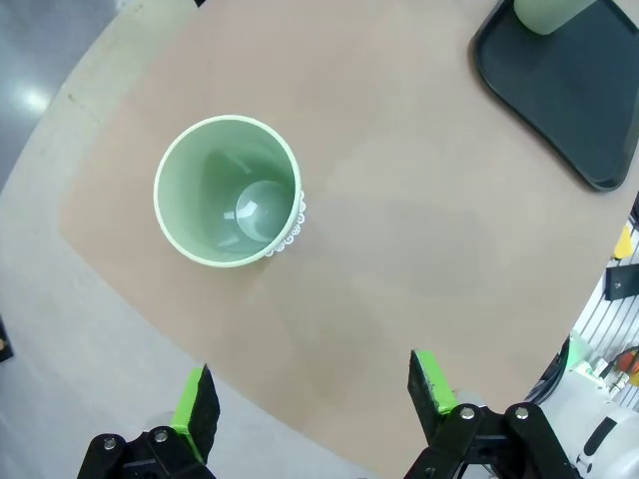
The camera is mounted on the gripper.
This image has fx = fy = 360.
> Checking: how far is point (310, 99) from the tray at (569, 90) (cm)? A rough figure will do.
33 cm
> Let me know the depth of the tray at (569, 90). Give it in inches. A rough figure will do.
14 in
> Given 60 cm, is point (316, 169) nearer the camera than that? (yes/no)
Yes
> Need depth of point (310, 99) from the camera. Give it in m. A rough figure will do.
0.36 m
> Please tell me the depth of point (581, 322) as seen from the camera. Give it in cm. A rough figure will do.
50 cm
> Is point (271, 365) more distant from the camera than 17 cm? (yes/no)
Yes
